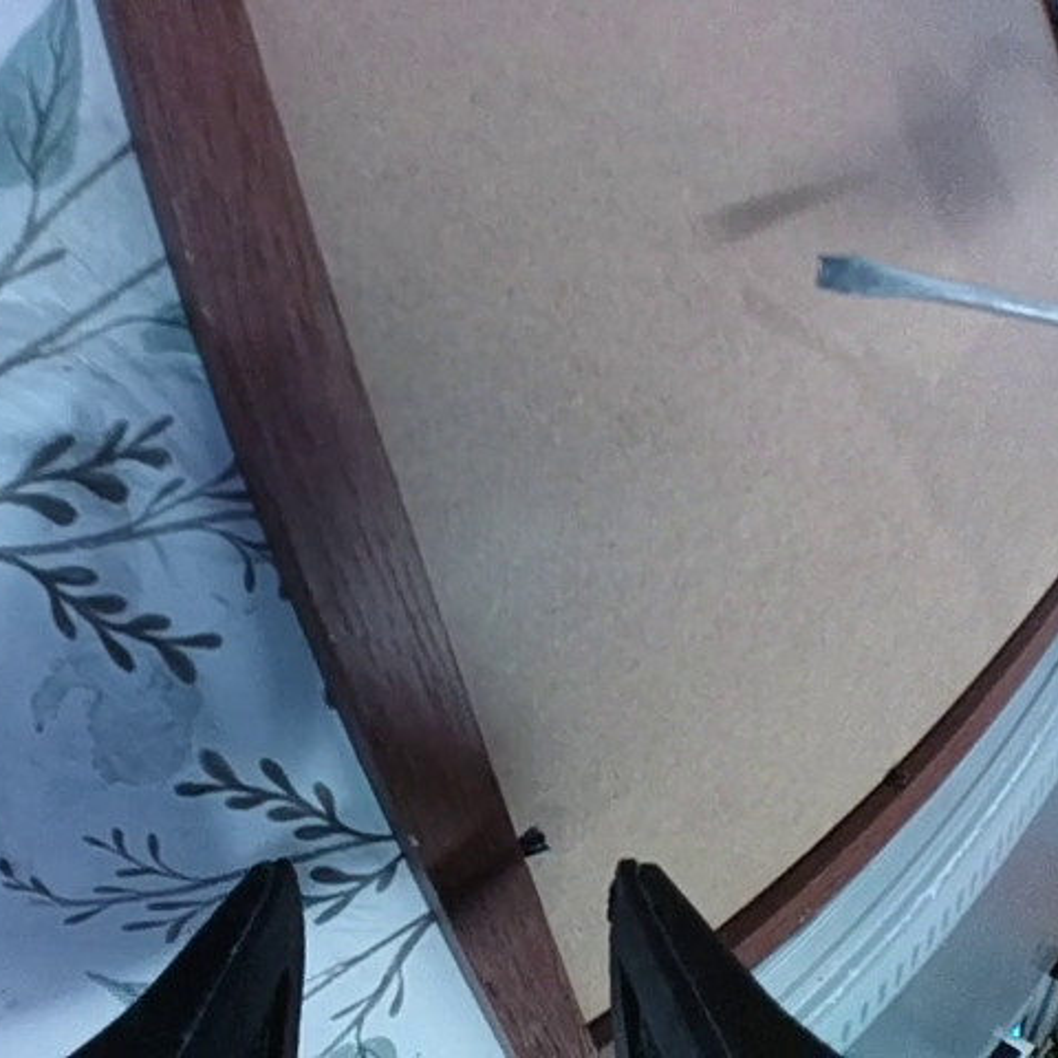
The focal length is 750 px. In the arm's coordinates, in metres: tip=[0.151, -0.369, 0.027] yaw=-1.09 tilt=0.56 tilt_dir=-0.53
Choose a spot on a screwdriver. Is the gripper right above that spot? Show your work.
Screwdriver: pixel (865, 276)
Where the gripper would land: (428, 866)
Gap right in the image ≈ 0.063 m
Gap up in the image ≈ 0.086 m
Image right, in the arm's axes = (cos(yaw), sin(yaw)) = (cos(-1.09), sin(-1.09)) = (0.462, -0.887)
Image up, in the arm's axes = (-sin(yaw), cos(yaw)) = (0.887, 0.462)
Move = gap right × image right + gap up × image up = 0.063 × (0.462, -0.887) + 0.086 × (0.887, 0.462) = (0.105, -0.016) m
New position = tip + move = (0.151, -0.369) + (0.105, -0.016) = (0.256, -0.385) m
Length of the move = √(0.105² + (-0.016)²) = 0.106 m
Lined up (within 0.02 m)? 0.106 ≥ 0.02, so no
